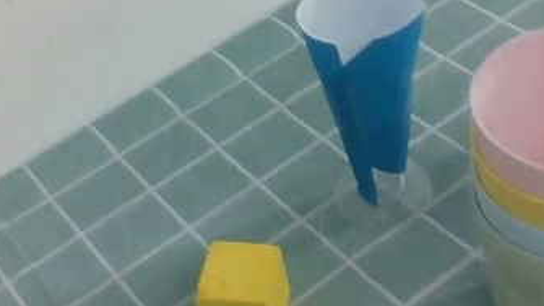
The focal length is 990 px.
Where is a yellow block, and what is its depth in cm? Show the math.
Location: (242, 290)
Endpoints: (199, 289), (288, 297)
Size in the image = sqrt((288 - 199)^2 + (297 - 289)^2) = 89 px
Real size ≈ 4.6 cm
Depth = focal length * real size / size in the image = 990 * 4.6 / 89 = 51.2 cm
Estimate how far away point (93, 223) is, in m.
0.58
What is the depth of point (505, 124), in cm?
39.8
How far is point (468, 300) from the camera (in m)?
0.49
